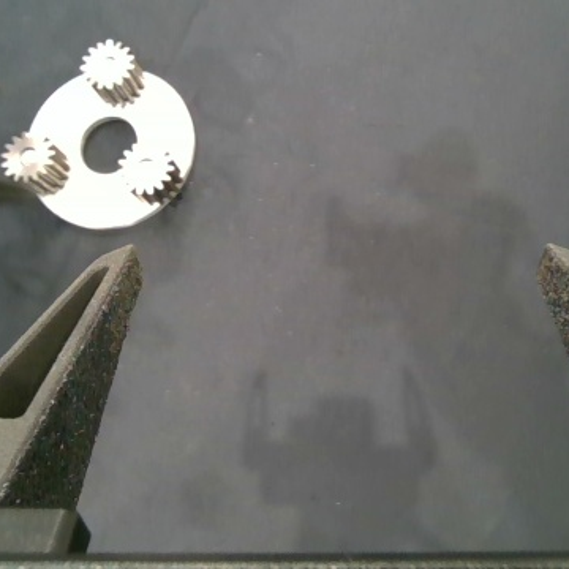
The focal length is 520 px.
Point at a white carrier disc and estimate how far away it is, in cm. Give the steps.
Position in the image: (114, 150)
Edges: (65, 155), (195, 145)
Size in pixels = sqrt((195 - 65)^2 + (155 - 145)^2) = 130 px
Real size ≈ 10.5 cm
Distance from the camera = focal length * real size / size in pixels = 520 * 10.5 / 130 = 42.0 cm
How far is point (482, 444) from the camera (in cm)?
35.0
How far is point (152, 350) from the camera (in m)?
0.383
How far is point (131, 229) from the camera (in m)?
0.402
